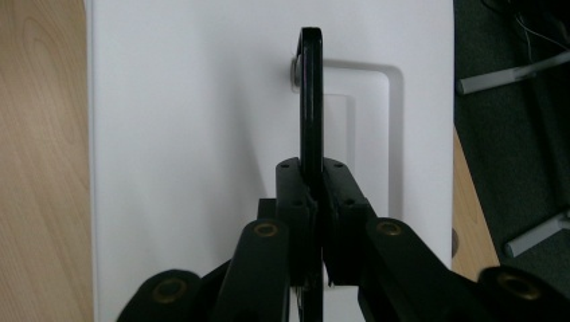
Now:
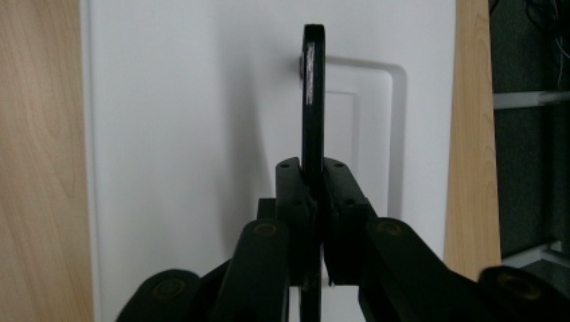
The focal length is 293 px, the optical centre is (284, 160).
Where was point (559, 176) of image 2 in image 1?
[557, 144]
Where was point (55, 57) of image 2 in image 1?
[64, 81]
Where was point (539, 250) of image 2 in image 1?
[557, 220]
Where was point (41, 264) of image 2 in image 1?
[70, 246]
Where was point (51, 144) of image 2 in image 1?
[68, 148]
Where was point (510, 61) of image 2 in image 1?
[477, 45]
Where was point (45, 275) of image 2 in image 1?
[74, 255]
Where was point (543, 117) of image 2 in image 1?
[524, 91]
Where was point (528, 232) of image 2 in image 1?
[541, 204]
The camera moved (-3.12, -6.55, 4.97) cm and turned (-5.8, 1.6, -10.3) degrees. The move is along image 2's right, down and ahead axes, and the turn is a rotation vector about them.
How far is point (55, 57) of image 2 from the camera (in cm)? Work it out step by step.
Same point in image 1: (64, 81)
Lens distortion: small
Corrected for the turn = (64, 81) rotated by (5.8, -1.6, 10.3) degrees = (63, 4)
Shift in y = 4 - 57 = -53 px
Pixels from centre = 4 - 160 = -156 px
Depth = (focal length · move down - pixels from centre · move ahead) / shift = (293 · (-6.55) - (-156) · 4.97) / (-53) = (-1919.15 - (-775.32)) / (-53) = -1143.83 / (-53) = 21.6 cm
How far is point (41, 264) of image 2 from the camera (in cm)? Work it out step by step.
Same point in image 1: (70, 246)
Lens distortion: small
Corrected for the turn = (70, 246) rotated by (5.8, -1.6, 10.3) degrees = (52, 176)
Shift in y = 176 - 264 = -88 px
Pixels from centre = 176 - 160 = 16 px
Depth = (focal length · move down - pixels from centre · move ahead) / shift = (293 · (-6.55) - 16 · 4.97) / (-88) = (-1919.15 - 79.52) / (-88) = -1998.67 / (-88) = 22.7 cm
